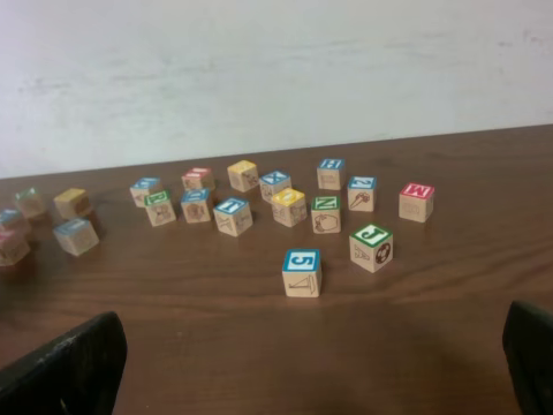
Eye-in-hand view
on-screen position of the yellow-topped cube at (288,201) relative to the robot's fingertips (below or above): above
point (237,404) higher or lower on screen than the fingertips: lower
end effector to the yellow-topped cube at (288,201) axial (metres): 0.31
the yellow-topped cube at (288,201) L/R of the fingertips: left
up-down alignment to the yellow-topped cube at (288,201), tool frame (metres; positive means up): -0.10
